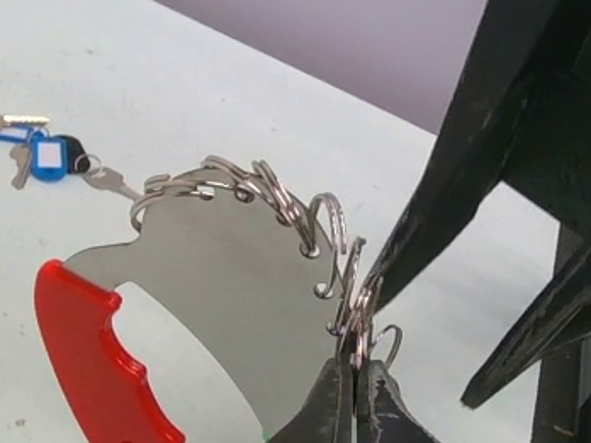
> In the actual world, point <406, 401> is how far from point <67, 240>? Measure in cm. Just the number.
23.5
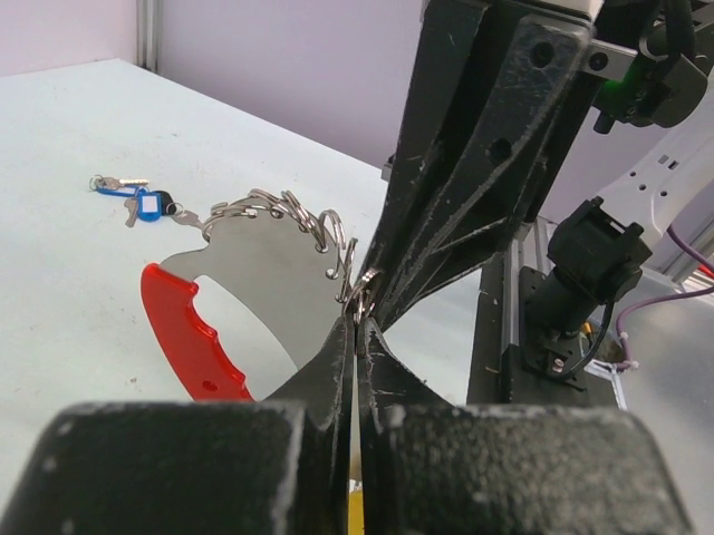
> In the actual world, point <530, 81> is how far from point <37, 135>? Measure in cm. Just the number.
58.1
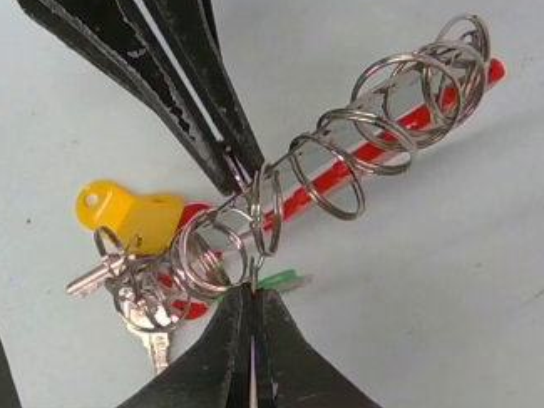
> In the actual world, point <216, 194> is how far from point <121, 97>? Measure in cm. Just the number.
6.1
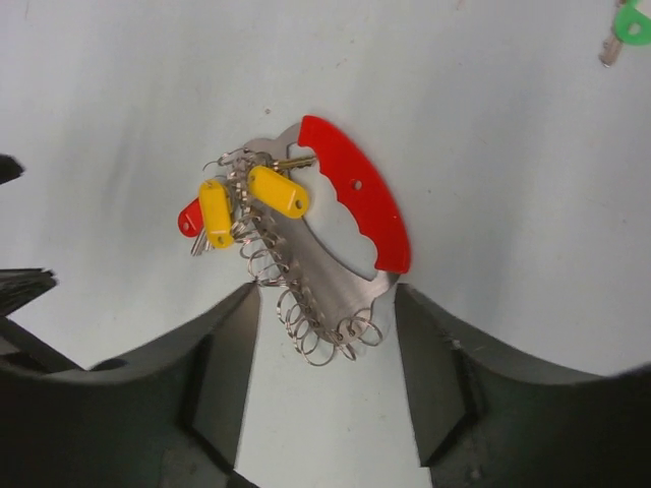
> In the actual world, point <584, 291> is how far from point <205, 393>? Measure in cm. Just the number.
18.2
